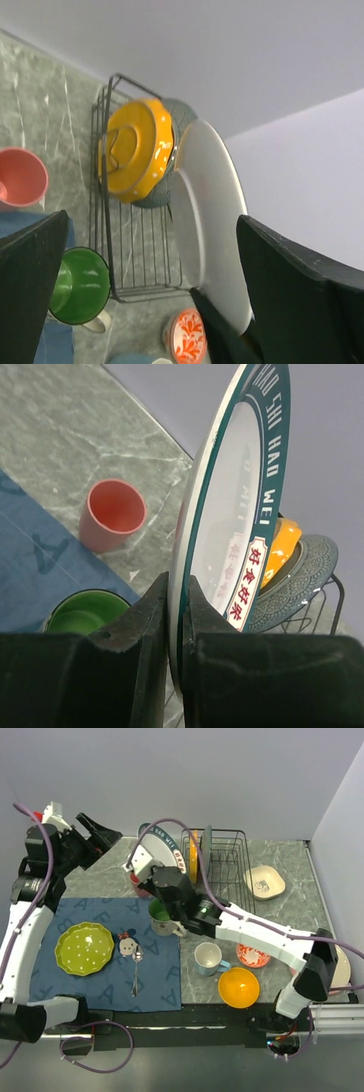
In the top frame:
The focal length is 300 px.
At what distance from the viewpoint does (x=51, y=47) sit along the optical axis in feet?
1.851

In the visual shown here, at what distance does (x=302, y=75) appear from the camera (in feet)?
2.383

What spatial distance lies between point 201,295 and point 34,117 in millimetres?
438

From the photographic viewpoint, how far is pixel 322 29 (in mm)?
588

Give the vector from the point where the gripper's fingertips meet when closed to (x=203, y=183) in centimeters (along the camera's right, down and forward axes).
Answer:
(3.2, -1.7, 9.4)

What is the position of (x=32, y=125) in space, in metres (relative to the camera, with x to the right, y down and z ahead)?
(-0.264, -0.100, 0.505)

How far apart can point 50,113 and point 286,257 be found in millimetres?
549

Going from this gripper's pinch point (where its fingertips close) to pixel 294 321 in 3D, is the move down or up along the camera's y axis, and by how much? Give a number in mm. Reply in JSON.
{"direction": "down", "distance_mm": 20}

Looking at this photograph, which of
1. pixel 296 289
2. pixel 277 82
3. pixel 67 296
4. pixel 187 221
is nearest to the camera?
pixel 296 289

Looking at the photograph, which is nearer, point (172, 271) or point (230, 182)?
point (230, 182)

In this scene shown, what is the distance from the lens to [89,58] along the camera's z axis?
0.607 m

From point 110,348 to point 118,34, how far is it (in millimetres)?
581

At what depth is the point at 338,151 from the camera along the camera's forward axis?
0.813 meters

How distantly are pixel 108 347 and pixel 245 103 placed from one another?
0.674 m

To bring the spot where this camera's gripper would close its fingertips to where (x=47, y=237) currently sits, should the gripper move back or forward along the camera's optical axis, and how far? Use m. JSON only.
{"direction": "back", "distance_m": 0.029}

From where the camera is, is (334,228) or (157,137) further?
(334,228)

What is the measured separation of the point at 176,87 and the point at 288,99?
31.4 cm

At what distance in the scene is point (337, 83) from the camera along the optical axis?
76.9cm

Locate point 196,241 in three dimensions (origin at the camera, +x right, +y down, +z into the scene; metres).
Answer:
(0.012, 0.049, 0.251)

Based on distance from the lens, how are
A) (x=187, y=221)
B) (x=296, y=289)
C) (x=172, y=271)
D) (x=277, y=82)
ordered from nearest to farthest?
(x=296, y=289), (x=187, y=221), (x=172, y=271), (x=277, y=82)

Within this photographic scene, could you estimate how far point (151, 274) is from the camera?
25.42 inches

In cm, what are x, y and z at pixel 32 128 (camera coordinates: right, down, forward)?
(-26.3, -9.4, 50.4)

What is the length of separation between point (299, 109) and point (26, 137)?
73.2 centimetres

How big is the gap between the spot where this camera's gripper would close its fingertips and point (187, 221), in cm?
12.1

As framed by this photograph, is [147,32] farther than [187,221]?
Yes

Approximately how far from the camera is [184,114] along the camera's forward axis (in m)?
0.519

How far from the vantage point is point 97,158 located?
0.563 metres
